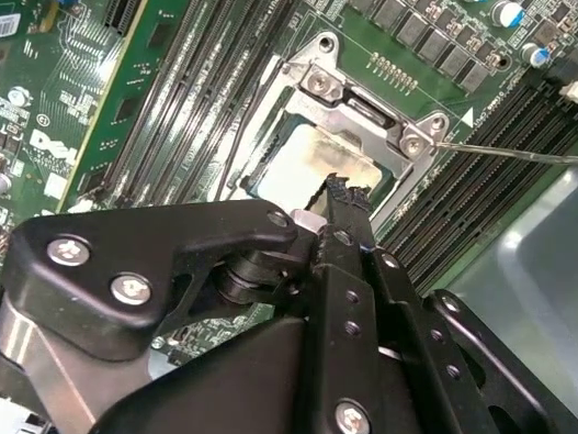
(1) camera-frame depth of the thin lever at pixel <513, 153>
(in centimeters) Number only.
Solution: 18.3
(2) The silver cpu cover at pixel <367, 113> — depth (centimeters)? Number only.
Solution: 17.4
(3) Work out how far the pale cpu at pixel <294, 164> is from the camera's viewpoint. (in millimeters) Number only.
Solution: 183
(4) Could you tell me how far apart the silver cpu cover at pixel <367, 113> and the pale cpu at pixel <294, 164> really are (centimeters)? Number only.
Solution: 3.6
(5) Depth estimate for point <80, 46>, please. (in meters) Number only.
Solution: 0.170
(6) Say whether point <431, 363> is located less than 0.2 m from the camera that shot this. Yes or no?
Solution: yes
